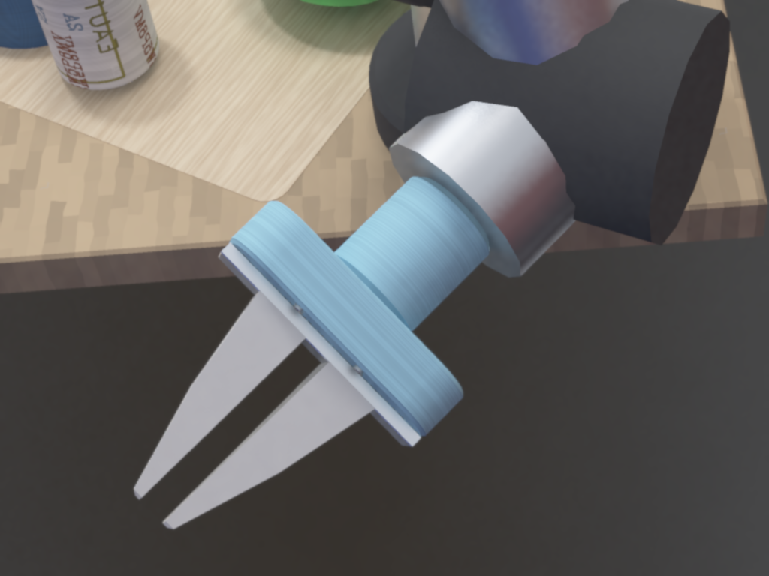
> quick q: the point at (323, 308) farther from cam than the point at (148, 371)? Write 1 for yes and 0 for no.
0
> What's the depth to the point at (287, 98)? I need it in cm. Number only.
87.3
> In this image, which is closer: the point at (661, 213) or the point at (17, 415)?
point at (661, 213)
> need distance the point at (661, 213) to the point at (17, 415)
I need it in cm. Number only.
109.4
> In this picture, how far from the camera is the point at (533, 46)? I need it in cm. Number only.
60.8
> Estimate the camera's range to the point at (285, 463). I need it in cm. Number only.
61.5
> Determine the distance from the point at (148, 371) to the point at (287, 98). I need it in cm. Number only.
79.0
